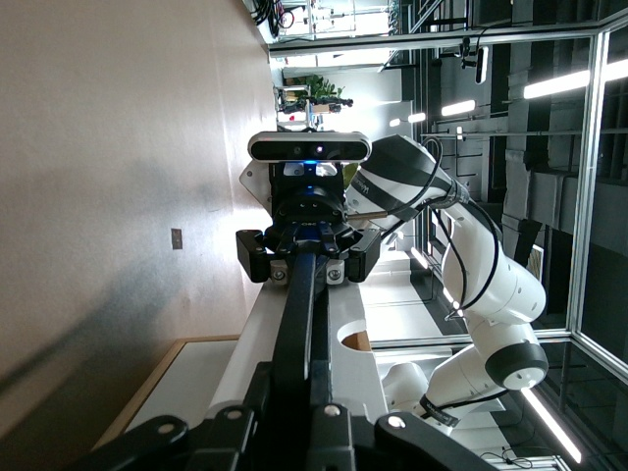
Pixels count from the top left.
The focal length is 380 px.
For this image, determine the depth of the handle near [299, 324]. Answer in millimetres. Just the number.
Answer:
171
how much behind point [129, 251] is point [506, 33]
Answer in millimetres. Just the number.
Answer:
993
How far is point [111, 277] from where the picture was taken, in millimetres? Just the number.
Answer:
301
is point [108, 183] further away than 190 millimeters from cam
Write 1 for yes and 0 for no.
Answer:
1
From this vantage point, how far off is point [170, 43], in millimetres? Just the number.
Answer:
454
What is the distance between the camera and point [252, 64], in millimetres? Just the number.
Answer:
1029
